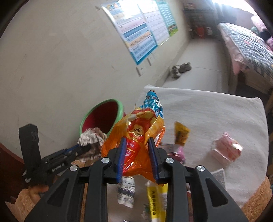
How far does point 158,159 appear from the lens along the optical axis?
2.96 inches

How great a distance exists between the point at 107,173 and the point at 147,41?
39.91 inches

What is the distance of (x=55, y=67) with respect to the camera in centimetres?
37.2

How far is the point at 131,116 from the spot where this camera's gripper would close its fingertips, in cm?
3.6

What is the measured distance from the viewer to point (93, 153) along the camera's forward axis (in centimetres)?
20.7

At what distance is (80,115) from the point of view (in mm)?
563

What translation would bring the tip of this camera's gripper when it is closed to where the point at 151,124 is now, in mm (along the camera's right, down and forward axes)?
(18, -24, 3)

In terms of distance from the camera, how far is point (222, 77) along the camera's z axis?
79.7 centimetres

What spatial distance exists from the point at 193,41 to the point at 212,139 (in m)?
2.211

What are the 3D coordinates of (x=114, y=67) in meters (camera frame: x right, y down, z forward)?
(-0.148, -0.319, 0.641)

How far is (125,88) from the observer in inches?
30.12

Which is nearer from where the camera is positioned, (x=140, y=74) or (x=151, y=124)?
(x=151, y=124)

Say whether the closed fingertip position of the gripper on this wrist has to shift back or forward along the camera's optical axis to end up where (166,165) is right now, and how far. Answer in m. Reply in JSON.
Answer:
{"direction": "back", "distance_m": 0.059}

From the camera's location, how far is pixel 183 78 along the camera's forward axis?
1.035 meters

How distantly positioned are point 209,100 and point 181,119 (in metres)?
0.125

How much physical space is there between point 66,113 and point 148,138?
554 mm

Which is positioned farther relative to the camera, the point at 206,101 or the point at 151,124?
the point at 206,101

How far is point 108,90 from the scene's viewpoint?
65.9cm

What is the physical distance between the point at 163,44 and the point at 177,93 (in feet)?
3.085

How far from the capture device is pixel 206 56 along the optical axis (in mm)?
1093

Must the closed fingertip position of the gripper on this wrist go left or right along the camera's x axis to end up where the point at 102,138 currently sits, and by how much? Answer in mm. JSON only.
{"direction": "left", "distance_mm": 80}

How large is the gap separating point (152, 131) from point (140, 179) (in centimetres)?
20.4

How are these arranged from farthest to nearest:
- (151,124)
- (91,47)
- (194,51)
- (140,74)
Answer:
(194,51) > (140,74) > (91,47) > (151,124)

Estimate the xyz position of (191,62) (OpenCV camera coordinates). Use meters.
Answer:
(0.738, -0.710, 1.144)

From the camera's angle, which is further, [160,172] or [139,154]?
[139,154]

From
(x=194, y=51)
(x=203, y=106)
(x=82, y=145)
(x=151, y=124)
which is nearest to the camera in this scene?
(x=151, y=124)

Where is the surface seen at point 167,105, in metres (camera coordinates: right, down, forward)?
(0.109, -0.035, 0.360)
